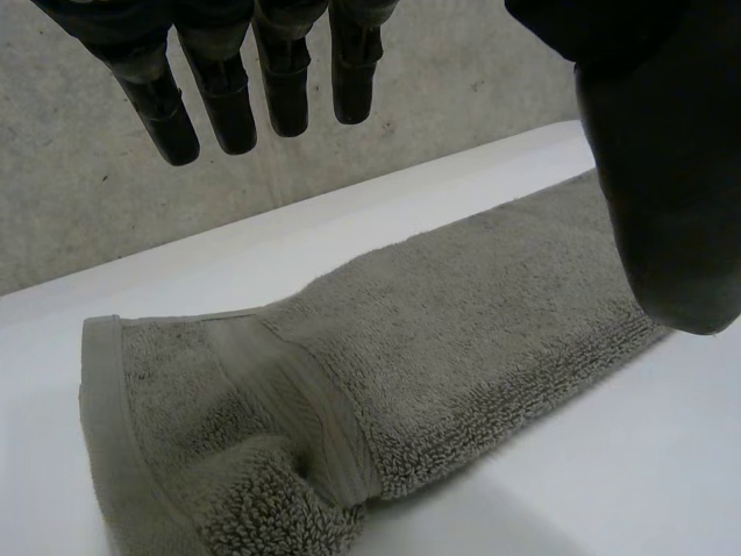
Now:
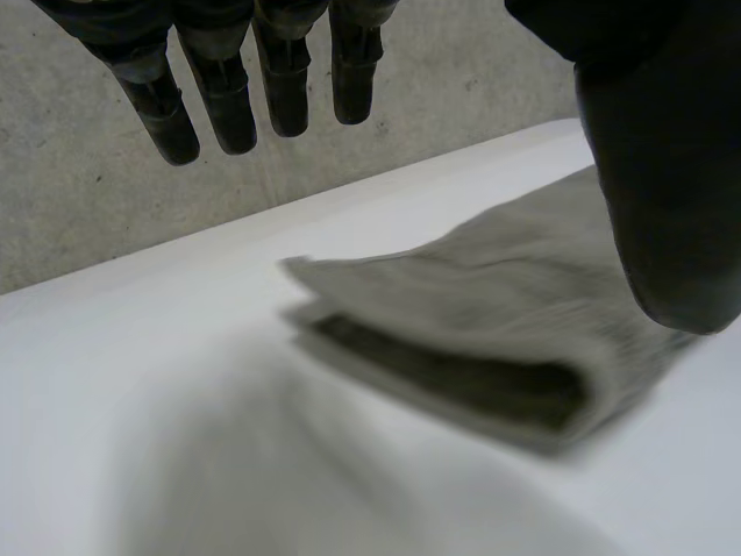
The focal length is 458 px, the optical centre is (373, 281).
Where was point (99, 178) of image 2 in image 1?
[105, 177]
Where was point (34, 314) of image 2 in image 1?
[40, 315]
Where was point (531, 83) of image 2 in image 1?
[537, 84]
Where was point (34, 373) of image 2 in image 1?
[42, 376]
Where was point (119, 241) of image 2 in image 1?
[124, 240]
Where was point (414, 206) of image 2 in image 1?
[421, 208]
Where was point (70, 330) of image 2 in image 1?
[77, 332]
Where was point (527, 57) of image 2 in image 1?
[534, 58]
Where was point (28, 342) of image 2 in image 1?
[35, 344]
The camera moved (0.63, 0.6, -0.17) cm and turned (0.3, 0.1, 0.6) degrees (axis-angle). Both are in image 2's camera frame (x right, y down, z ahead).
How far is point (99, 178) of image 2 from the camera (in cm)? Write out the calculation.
Same point in image 1: (105, 177)
Lens distortion: small
With the camera's turn undone = (105, 177) rotated by (-0.3, -0.1, -0.6) degrees = (103, 182)
Shift in x = 103 - 99 = 4 px, too small to triangulate
Depth by eye ≈ 56.1 cm
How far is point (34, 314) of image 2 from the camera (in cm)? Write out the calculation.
Same point in image 1: (40, 315)
Lens distortion: small
With the camera's turn undone = (40, 315) rotated by (-0.3, -0.1, -0.6) degrees = (39, 321)
Shift in y = 321 - 314 = 7 px, too small to triangulate
Depth by eye ≈ 44.1 cm
